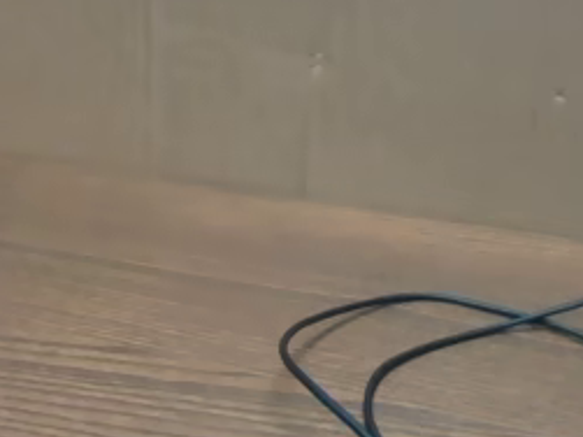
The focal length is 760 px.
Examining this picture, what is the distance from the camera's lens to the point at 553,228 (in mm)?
610

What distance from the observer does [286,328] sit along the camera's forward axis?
18.44 inches

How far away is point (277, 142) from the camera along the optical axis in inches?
25.58

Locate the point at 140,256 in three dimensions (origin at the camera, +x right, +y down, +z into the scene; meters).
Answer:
(-0.109, 0.028, 0.548)

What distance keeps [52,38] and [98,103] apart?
0.07 meters

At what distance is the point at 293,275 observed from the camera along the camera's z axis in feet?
1.75

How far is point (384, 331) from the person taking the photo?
1.542 feet

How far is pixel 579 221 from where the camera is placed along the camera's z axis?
1.975ft

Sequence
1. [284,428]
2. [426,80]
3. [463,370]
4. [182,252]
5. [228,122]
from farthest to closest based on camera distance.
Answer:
[228,122] > [426,80] > [182,252] > [463,370] > [284,428]

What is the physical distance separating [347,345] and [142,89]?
1.079 ft

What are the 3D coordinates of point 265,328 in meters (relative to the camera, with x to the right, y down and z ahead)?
(-0.015, 0.068, 0.467)

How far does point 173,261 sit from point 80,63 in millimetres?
239

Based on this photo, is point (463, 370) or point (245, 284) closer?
point (463, 370)

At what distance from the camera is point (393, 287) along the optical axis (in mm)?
520

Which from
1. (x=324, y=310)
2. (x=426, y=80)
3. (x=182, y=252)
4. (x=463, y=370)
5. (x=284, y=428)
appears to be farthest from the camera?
(x=426, y=80)

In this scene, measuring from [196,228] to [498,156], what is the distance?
0.809ft

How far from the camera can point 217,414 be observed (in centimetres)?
39.2

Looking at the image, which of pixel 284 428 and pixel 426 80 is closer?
pixel 284 428

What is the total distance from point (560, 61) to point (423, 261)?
0.598 feet

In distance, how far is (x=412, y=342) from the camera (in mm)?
460

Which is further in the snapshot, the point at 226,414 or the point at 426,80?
the point at 426,80

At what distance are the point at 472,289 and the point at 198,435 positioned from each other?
0.23 meters

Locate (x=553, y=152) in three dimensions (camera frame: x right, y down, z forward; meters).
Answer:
(0.206, -0.052, 0.588)
